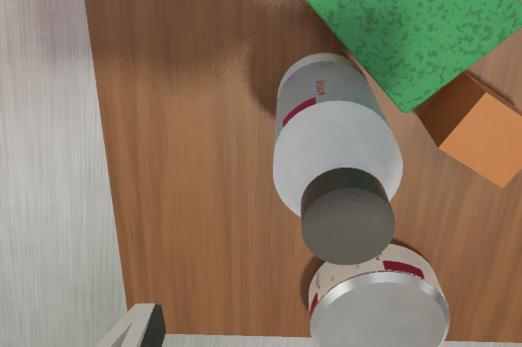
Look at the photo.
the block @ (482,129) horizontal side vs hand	right
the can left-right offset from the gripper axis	right: 0.036 meters
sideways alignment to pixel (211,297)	left: 0.069 meters
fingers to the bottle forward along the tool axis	0.056 meters
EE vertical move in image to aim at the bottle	up
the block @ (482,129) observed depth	0.225 meters
